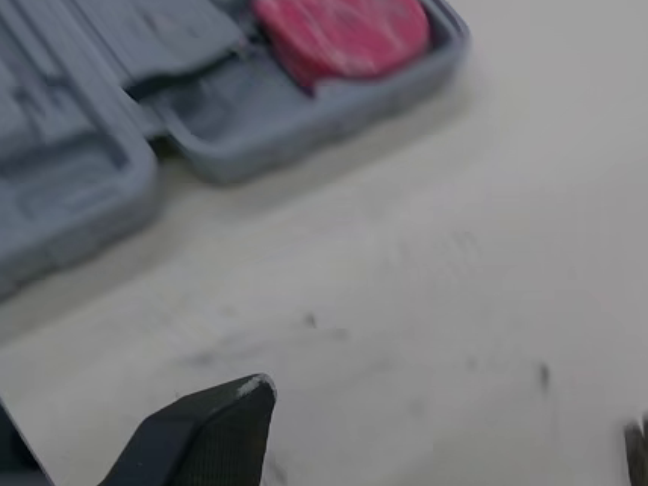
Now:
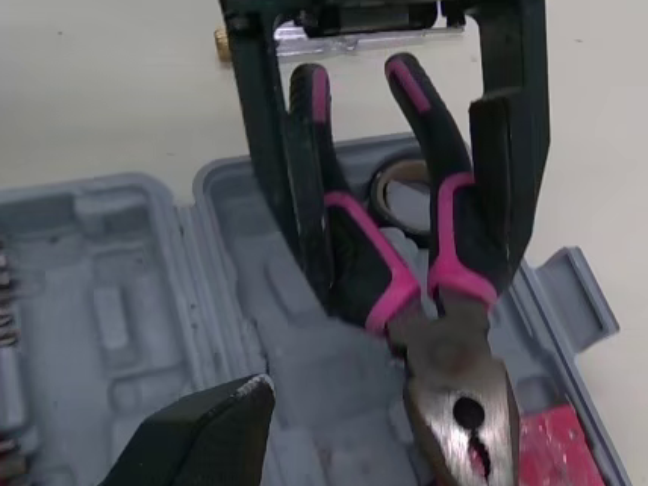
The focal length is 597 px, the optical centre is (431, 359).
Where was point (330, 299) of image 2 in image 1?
out of view
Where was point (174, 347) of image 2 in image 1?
out of view
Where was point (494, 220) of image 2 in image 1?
out of view
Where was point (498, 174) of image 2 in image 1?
out of view
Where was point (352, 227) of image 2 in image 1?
out of view
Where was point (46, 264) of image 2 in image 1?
out of view
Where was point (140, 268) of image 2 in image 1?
out of view
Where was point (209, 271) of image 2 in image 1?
out of view
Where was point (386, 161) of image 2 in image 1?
out of view
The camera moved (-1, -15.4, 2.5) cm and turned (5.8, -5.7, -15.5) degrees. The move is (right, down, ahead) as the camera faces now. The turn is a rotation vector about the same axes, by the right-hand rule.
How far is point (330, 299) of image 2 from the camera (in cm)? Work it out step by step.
Same point in image 1: out of view, so can't triangulate
Estimated depth ≈ 15.1 cm
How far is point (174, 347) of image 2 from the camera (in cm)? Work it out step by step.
Same point in image 1: out of view, so can't triangulate
Estimated depth ≈ 21.0 cm
